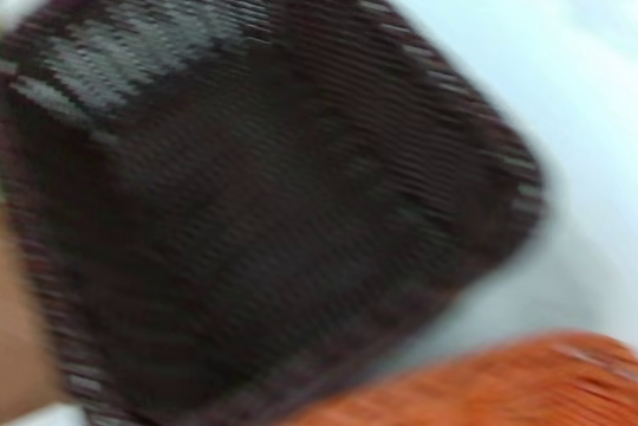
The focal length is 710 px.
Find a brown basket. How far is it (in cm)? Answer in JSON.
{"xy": [249, 180], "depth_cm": 41.8}
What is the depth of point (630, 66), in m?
0.414
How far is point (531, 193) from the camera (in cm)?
28.3
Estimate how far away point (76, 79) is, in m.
0.440
